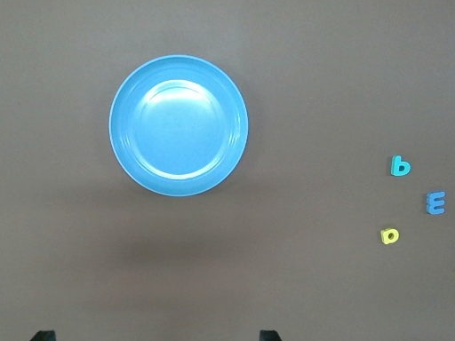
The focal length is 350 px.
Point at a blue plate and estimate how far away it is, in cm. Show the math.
Location: (179, 123)
Edges: (178, 55), (178, 195)
Size in the image = 195 - 55 = 140 px
Actual size: about 19.6 cm
Depth = focal length * actual size / size in the image = 350 * 19.6 / 140 = 49.0 cm
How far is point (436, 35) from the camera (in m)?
0.481
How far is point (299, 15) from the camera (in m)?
0.472
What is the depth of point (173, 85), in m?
0.491
